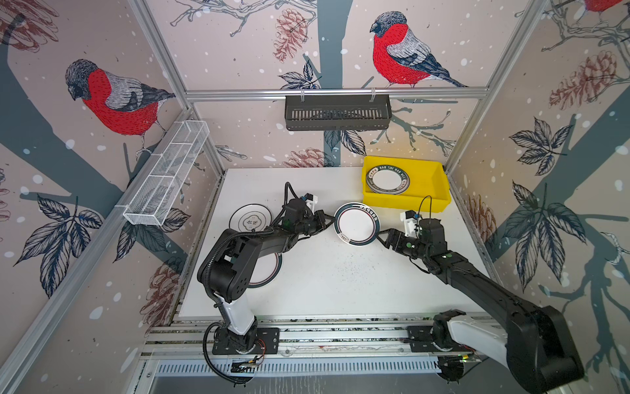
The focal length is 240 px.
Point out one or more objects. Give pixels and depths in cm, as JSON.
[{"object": "black hanging wire basket", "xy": [311, 113], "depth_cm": 110.4}, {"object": "white wire mesh shelf", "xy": [150, 205], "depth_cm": 71.2}, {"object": "aluminium rail frame", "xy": [300, 337], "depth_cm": 75.6}]
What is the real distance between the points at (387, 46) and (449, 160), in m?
0.671
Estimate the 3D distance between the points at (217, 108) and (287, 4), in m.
0.498
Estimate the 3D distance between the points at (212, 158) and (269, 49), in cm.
60.9
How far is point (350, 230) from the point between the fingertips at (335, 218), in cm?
7.3
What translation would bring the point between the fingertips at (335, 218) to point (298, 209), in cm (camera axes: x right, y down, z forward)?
-12.5, -5.0, -16.4
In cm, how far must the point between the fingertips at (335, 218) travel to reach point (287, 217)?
22.7
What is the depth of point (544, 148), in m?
0.716
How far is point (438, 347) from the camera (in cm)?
71.7
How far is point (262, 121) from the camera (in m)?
1.088
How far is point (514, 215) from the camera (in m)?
0.833
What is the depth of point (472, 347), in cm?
56.9
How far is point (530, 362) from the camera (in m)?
0.397
